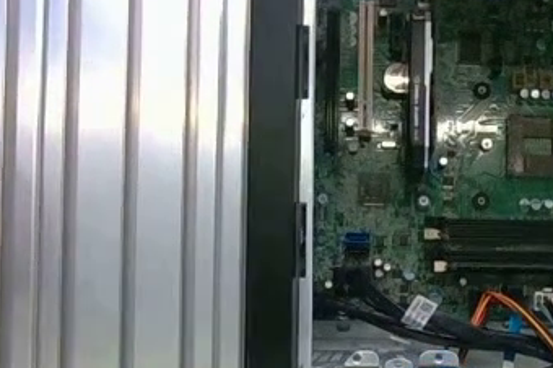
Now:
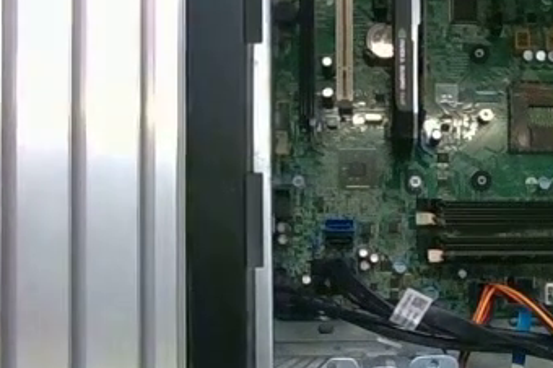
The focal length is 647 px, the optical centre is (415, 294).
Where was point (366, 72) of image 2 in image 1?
[383, 105]
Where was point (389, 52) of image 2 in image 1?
[403, 89]
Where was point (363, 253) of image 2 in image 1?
[378, 262]
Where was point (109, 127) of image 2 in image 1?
[158, 147]
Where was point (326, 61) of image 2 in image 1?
[349, 95]
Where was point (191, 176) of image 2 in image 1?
[251, 205]
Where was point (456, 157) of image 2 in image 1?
[459, 180]
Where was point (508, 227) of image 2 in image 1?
[503, 242]
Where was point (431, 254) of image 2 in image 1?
[437, 265]
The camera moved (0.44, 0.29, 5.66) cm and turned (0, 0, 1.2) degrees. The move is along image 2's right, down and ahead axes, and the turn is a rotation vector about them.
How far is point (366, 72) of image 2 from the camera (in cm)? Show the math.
Same point in image 1: (383, 105)
Lens distortion: small
Without the rotation = (383, 105) rotated by (0, 0, -1.2) degrees = (379, 106)
Shift in y = 106 - 72 = 34 px
Pixels from centre = 106 - 294 = -188 px
Depth = (focal length * move down - pixels from centre * move ahead) / shift = (647 * 0.29 - (-188) * 5.66) / 34 = (187.63 - (-1064.08)) / 34 = 1251.71 / 34 = 36.8 cm
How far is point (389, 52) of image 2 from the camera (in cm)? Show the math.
Same point in image 1: (403, 89)
Lens distortion: small
Without the rotation = (403, 89) rotated by (0, 0, -1.2) degrees = (399, 89)
Shift in y = 89 - 52 = 37 px
Pixels from centre = 89 - 294 = -205 px
Depth = (focal length * move down - pixels from centre * move ahead) / shift = (647 * 0.29 - (-205) * 5.66) / 37 = (187.63 - (-1160.3)) / 37 = 1347.93 / 37 = 36.4 cm
